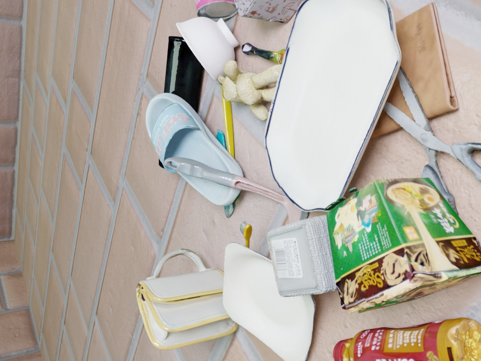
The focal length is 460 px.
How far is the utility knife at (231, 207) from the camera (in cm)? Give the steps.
Edges: (220, 131), (230, 216)
Physical size across the line of sight ≈ 15.0 cm
Size in pixels = √((230 - 220)² + (216 - 131)²) = 86 px
Depth = focal length × physical size / size in pixels = 460 × 15.0 / 86 = 80.2 cm
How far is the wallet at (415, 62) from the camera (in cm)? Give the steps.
Edges: (429, 3), (428, 118)
Physical size across the line of sight ≈ 12.2 cm
Size in pixels = √((429 - 428)² + (118 - 3)²) = 115 px
Depth = focal length × physical size / size in pixels = 460 × 12.2 / 115 = 48.8 cm
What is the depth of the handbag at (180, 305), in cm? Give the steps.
Edges: (170, 252), (195, 343)
Physical size across the line of sight ≈ 16.1 cm
Size in pixels = √((195 - 170)² + (343 - 252)²) = 94 px
Depth = focal length × physical size / size in pixels = 460 × 16.1 / 94 = 78.8 cm
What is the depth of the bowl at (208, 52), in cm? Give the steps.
Edges: (176, 22), (217, 79)
Physical size across the line of sight ≈ 11.1 cm
Size in pixels = √((217 - 176)² + (79 - 22)²) = 70 px
Depth = focal length × physical size / size in pixels = 460 × 11.1 / 70 = 72.9 cm
